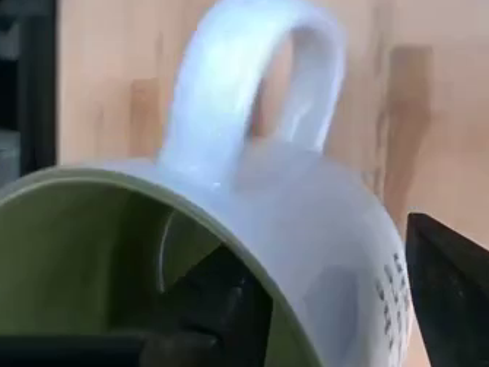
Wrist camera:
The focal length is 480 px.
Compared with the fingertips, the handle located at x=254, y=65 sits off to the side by 2 cm to the left.
